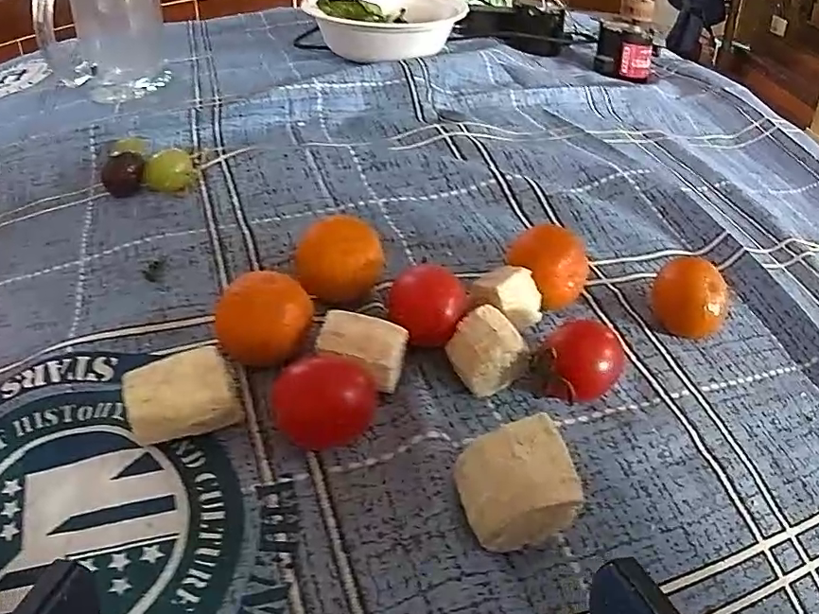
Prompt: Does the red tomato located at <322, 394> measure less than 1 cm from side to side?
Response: no

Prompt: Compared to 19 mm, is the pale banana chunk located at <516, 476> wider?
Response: yes

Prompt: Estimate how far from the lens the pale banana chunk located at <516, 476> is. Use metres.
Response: about 0.15 m

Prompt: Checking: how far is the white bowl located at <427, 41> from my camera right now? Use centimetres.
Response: about 44 cm

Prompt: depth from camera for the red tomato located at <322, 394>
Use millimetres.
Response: about 176 mm

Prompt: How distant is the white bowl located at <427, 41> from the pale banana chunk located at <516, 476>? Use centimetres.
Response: about 44 cm

